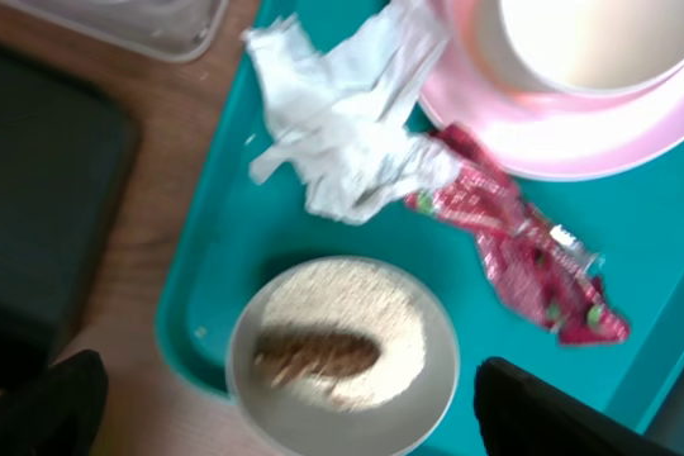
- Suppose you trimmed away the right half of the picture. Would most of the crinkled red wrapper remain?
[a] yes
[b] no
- b
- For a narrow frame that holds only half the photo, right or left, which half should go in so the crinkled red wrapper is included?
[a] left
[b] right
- b
